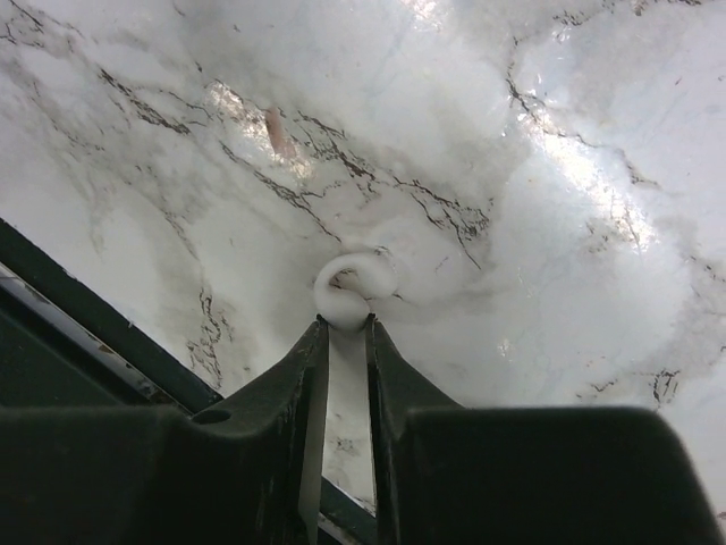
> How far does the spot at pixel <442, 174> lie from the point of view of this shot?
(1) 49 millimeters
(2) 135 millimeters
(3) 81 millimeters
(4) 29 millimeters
(2)
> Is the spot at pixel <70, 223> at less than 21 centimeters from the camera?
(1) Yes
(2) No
(1)
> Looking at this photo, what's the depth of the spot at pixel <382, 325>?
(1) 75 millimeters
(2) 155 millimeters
(2)
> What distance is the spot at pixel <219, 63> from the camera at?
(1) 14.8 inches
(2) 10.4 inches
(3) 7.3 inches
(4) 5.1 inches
(4)
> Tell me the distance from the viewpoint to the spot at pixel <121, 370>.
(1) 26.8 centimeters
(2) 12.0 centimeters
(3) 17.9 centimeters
(3)
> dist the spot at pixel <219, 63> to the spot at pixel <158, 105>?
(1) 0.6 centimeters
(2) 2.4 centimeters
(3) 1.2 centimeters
(2)
